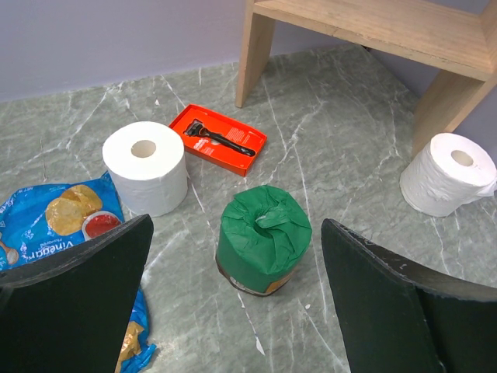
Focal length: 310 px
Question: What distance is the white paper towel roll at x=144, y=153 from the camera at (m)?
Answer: The white paper towel roll at x=144, y=153 sits about 0.444 m away.

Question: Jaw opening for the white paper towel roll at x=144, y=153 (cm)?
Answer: Something like 10.4 cm.

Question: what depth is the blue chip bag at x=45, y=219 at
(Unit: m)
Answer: 0.412 m.

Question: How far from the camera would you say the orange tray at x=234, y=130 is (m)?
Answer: That's 0.592 m.

